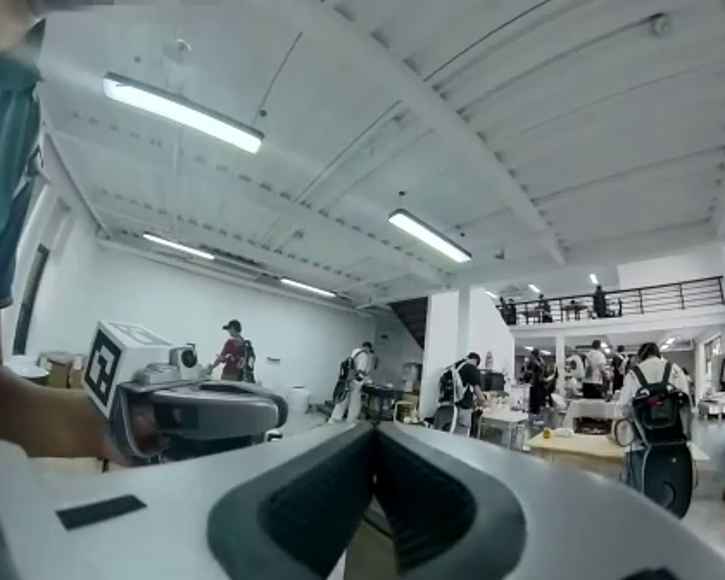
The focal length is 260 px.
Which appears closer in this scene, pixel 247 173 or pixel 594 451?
pixel 594 451

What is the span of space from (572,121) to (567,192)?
2.693 ft

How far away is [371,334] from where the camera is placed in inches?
237.04

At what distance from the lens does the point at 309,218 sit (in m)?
2.957

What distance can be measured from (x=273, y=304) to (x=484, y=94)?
490.4 centimetres

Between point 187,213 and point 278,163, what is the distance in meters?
2.056

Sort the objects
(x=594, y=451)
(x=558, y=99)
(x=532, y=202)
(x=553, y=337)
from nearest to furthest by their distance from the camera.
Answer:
1. (x=558, y=99)
2. (x=594, y=451)
3. (x=532, y=202)
4. (x=553, y=337)

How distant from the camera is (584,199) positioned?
1.877 metres

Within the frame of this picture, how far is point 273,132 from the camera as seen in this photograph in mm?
1841

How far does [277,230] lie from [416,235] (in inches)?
80.75

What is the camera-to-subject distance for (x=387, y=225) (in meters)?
3.053

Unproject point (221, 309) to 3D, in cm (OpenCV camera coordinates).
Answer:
(-275.5, 37.2, 479.8)

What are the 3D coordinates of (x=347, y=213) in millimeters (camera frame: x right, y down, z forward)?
(-172, -876, 2916)

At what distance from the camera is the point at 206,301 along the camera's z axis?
15.343ft

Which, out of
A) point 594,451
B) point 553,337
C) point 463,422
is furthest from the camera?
point 553,337

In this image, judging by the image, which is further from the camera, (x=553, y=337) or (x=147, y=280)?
(x=553, y=337)

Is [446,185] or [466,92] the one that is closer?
[466,92]

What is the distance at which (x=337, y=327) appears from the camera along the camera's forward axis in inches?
225.43

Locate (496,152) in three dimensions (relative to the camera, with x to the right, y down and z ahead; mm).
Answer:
(988, -1044, 1693)

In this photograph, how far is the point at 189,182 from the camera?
259.4 cm

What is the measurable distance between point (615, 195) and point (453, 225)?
168.1 cm

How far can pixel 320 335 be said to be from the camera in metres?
5.547

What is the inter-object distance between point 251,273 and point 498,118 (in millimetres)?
4733
